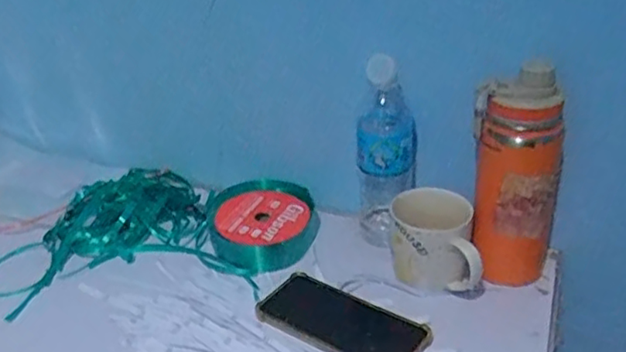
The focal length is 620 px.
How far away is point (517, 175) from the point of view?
61.2cm

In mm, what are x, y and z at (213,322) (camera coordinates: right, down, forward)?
(-103, 153, 638)

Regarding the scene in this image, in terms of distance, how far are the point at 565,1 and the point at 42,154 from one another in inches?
31.39

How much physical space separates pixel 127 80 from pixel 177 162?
14.2 cm

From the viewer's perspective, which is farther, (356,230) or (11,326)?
(356,230)

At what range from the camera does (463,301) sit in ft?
2.169

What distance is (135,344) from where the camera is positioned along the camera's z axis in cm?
61.9

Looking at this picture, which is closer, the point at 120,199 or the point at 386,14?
the point at 386,14

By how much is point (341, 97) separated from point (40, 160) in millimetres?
521

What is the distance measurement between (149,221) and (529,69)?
1.602 feet

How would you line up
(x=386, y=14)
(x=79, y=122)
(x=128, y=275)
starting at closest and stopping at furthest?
(x=386, y=14), (x=128, y=275), (x=79, y=122)

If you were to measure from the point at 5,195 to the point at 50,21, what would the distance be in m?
0.263

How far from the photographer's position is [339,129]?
2.545 feet

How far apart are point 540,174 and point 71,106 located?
2.205 feet

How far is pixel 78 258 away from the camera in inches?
29.45

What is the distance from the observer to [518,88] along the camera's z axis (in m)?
0.585

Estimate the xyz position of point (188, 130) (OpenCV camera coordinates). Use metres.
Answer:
(-0.182, -0.067, 0.897)

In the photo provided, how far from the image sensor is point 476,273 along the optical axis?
0.641 metres

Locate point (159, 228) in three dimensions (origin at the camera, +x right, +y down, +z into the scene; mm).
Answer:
(-197, 68, 787)

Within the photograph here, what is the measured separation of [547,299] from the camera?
25.74 inches

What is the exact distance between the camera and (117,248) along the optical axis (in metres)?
0.757

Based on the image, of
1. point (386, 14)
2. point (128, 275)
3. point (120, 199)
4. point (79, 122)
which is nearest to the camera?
point (386, 14)

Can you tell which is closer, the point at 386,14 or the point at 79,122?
the point at 386,14
